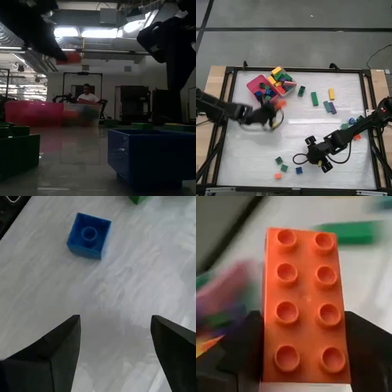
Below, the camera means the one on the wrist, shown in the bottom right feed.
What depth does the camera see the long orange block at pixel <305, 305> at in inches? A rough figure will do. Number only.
4
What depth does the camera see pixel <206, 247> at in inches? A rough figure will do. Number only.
81
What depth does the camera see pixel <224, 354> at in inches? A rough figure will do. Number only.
3
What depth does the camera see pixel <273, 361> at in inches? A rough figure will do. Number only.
3
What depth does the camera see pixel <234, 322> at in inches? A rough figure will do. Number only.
11
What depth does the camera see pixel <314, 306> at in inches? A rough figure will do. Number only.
4
